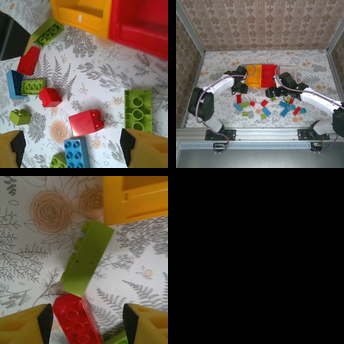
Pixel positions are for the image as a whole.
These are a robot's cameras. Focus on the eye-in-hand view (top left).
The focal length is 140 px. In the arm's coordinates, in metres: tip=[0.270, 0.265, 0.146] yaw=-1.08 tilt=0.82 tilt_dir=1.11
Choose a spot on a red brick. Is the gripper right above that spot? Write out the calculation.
Red brick: pixel (85, 122)
Where the gripper would land: (118, 122)
Offset right in the picture ≈ -0.038 m
Offset up in the picture ≈ 0.001 m
Picture right, in the arm's axes = (cos(yaw), sin(yaw)) = (cos(-1.08), sin(-1.08)) = (0.471, -0.882)
Picture up, in the arm's axes = (-sin(yaw), cos(yaw)) = (0.882, 0.471)
Move = offset right × picture right + offset up × picture up = -0.038 × (0.471, -0.882) + 0.001 × (0.882, 0.471) = (-0.017, 0.034) m
Target = tip + move = (0.270, 0.265) + (-0.017, 0.034) = (0.253, 0.299) m
Distance to move = √((-0.017)² + 0.034²) = 0.038 m
Lined up (within 0.02 m)? 0.038 ≥ 0.02, so no
